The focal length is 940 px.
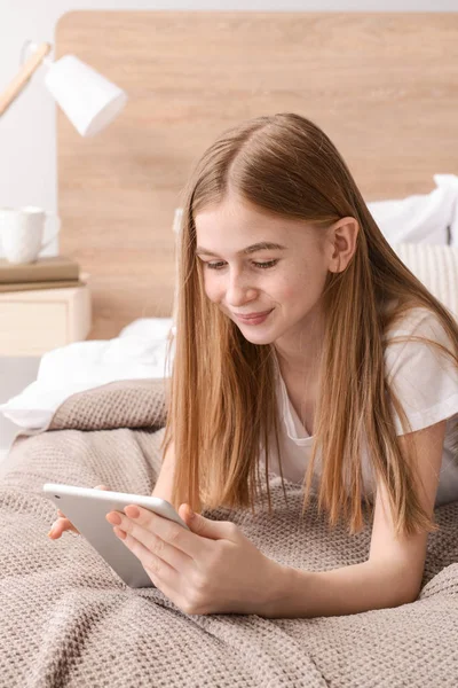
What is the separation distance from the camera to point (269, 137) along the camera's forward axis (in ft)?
3.50

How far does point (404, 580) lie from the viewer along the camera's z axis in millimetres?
1015

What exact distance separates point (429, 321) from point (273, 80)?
1607 mm

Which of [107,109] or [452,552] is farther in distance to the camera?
[107,109]

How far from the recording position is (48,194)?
270cm

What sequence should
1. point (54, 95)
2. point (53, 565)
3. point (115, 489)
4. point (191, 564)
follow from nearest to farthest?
1. point (191, 564)
2. point (53, 565)
3. point (115, 489)
4. point (54, 95)

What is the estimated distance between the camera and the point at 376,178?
258 cm

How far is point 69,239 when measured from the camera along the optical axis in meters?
2.62

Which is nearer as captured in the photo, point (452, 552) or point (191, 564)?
point (191, 564)

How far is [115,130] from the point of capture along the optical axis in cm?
258

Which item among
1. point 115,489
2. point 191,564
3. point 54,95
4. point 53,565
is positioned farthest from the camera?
point 54,95

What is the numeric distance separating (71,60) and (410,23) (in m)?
0.91

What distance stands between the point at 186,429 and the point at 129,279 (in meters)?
1.48

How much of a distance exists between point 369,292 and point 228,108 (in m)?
1.57

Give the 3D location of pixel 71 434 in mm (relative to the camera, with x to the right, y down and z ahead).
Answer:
(-266, 152, 1584)

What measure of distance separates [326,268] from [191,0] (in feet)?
5.71

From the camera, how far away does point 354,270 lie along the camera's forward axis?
1.11m

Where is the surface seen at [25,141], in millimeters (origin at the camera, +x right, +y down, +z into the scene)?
(-582, -579, 2682)

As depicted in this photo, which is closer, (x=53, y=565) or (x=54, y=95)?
(x=53, y=565)

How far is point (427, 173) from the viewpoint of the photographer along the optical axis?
8.48 feet

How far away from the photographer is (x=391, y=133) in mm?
2566

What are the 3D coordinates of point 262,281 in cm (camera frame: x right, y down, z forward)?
(4, -7, 104)

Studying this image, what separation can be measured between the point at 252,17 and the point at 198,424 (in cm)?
164
